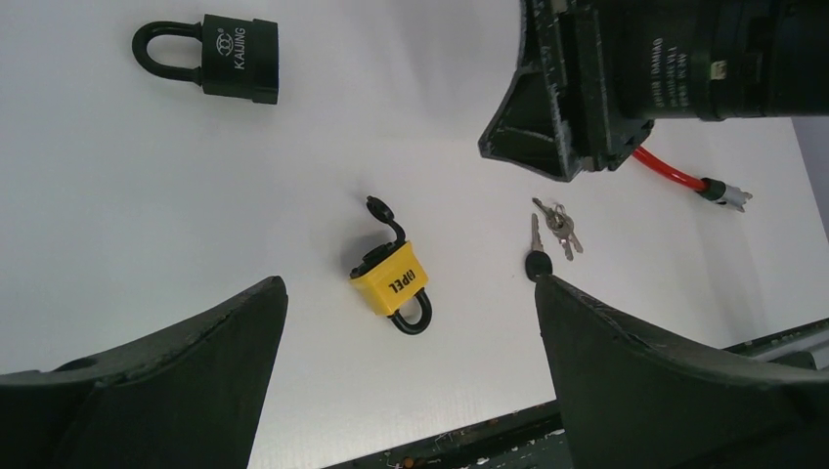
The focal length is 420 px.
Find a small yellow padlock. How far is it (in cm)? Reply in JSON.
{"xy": [389, 278], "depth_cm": 28.4}
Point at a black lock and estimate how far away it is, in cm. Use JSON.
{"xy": [237, 73], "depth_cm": 27.2}
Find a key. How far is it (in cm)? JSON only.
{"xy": [537, 263], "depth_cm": 36.8}
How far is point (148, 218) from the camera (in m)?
0.256
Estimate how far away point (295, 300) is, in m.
0.283
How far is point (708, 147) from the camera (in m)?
0.525
